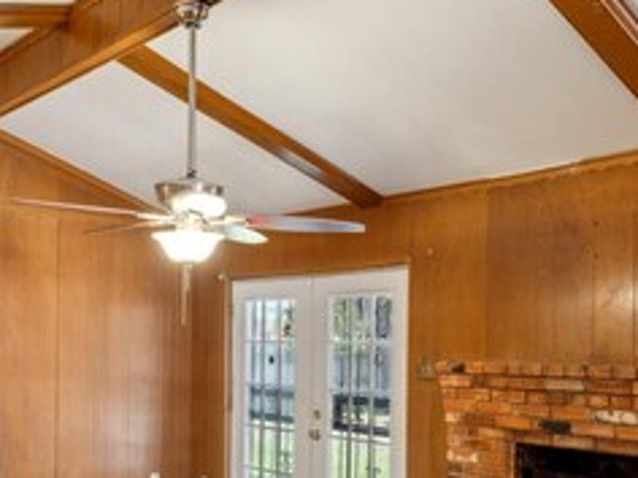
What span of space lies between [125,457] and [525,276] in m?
3.58

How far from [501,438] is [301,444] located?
6.39 ft

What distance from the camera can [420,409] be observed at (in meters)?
5.35

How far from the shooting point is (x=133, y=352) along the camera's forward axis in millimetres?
6662

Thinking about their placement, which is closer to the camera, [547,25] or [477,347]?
[547,25]

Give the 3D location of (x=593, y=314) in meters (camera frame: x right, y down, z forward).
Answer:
(1.46, 0.43, 4.56)

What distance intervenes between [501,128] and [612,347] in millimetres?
1299

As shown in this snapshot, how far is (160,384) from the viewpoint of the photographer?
6.82m

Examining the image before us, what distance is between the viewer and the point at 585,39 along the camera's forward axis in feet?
11.8

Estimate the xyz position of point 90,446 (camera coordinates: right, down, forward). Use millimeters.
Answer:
(-1826, 1665, 6292)

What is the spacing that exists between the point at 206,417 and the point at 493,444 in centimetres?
296

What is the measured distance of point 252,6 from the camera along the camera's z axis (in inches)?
154

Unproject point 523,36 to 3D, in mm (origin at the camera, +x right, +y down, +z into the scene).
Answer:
(858, -842, 3757)

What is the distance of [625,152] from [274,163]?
2213 millimetres

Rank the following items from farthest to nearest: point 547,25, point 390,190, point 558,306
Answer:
point 390,190, point 558,306, point 547,25

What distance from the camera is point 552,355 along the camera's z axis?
470 centimetres

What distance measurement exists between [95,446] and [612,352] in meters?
3.96

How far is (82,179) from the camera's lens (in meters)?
6.51

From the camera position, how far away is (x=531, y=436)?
14.7 ft

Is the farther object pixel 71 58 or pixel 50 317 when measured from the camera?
pixel 50 317

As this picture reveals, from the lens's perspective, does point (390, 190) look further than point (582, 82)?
Yes

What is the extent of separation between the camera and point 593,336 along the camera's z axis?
4.54 m

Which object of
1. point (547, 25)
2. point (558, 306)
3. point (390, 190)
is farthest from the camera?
point (390, 190)
